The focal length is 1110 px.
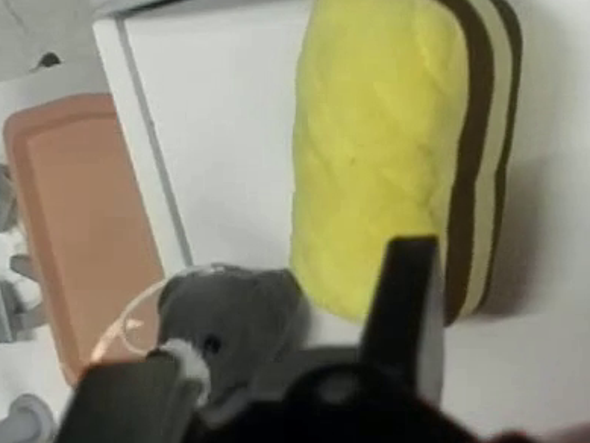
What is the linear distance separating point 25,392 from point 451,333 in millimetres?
695

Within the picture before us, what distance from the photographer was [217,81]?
328mm

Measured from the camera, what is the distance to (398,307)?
0.14 meters

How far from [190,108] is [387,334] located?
0.21 metres

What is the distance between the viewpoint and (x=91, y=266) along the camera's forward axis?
855 millimetres

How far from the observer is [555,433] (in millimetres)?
299

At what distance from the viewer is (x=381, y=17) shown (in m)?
0.24

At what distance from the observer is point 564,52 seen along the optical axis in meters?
0.27

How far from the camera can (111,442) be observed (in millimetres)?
112

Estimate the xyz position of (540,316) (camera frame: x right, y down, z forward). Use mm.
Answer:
(65, 26, 292)

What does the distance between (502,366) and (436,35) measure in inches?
4.16

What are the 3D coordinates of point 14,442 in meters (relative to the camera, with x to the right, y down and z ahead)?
(-0.206, 0.167, 0.933)

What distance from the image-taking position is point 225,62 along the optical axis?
32.5cm

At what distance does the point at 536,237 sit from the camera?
11.30 inches

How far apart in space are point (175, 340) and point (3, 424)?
26.02 inches

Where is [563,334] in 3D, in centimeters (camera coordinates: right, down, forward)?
(7.1, 3.0, 29.0)

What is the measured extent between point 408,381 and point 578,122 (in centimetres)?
16.5
